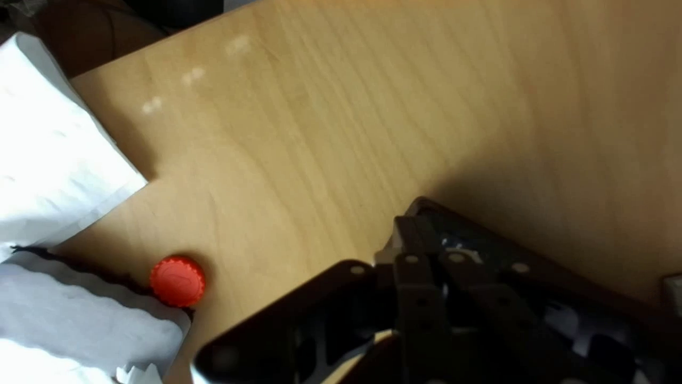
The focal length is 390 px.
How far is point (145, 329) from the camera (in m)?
0.22
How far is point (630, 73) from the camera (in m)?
0.18
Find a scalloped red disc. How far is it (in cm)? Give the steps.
Location: (177, 280)
Endpoints: (161, 260), (196, 303)
Apparent size = sqrt((196 - 161)^2 + (303 - 260)^2) = 55 px
Actual size: about 3.3 cm
Depth = focal length * actual size / apparent size = 390 * 3.3 / 55 = 23.4 cm
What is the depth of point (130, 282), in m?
0.24
